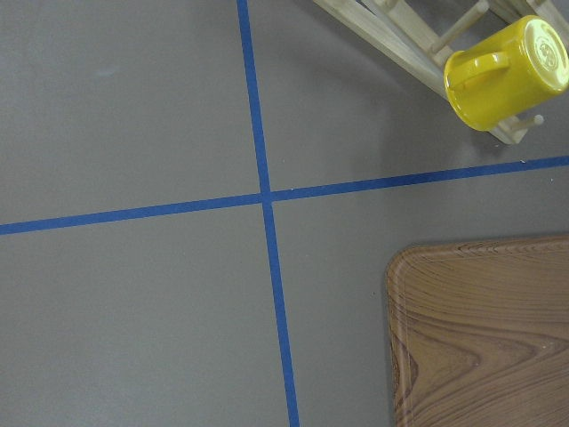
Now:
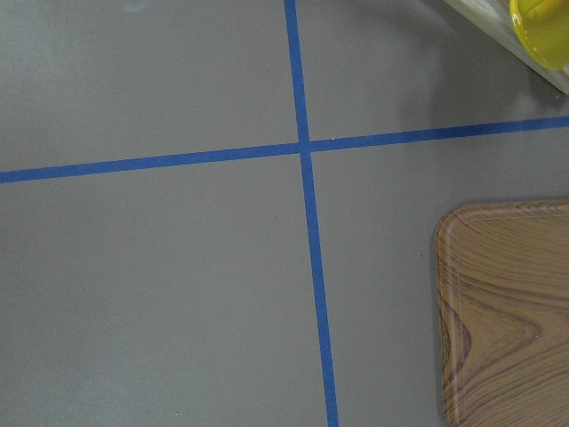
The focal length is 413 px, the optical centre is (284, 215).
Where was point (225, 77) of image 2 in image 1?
[191, 135]
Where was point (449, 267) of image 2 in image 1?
[397, 304]
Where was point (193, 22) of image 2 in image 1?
[160, 85]
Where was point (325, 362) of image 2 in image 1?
[289, 390]
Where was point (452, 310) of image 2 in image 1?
[400, 343]
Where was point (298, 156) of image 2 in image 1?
[260, 205]
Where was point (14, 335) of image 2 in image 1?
[7, 373]
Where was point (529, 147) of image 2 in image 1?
[471, 192]
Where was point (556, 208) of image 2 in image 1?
[494, 249]
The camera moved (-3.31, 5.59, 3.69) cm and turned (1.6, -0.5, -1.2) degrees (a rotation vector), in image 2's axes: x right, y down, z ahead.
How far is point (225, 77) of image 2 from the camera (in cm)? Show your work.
Same point in image 1: (191, 135)
Lens distortion: small
Corrected for the turn = (191, 135) rotated by (-1.6, 0.5, 1.2) degrees = (197, 145)
Disparity in y = 145 - 77 = 68 px
Pixels from centre = 145 - 215 = -70 px
Depth = (focal length · move down - pixels from centre · move ahead) / disparity = (413 · 5.59 - (-70) · 3.69) / 68 = (2308.67 - (-258.3)) / 68 = 2566.97 / 68 = 37.7 cm
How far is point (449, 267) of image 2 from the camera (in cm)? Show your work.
Same point in image 1: (397, 304)
Lens distortion: small
Corrected for the turn = (397, 304) rotated by (-1.6, 0.5, 1.2) degrees = (400, 319)
Disparity in y = 319 - 267 = 52 px
Pixels from centre = 319 - 215 = 104 px
Depth = (focal length · move down - pixels from centre · move ahead) / disparity = (413 · 5.59 - 104 · 3.69) / 52 = (2308.67 - 383.76) / 52 = 1924.91 / 52 = 37.0 cm
